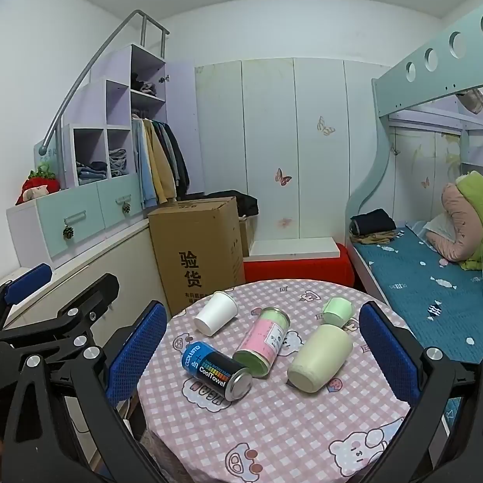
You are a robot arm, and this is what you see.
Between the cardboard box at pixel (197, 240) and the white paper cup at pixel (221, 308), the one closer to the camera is the white paper cup.
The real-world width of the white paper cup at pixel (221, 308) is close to 0.059 m.
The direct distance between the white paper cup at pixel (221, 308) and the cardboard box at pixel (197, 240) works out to 0.763 m.
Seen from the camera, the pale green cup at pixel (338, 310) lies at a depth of 0.459 m.
